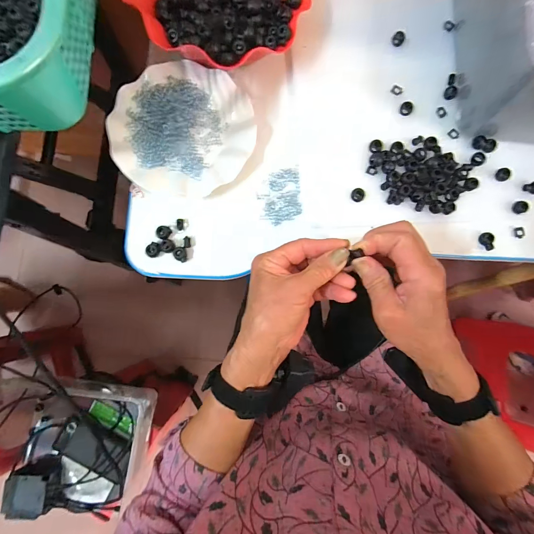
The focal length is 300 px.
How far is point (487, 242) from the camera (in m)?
0.39
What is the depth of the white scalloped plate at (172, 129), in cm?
39.1
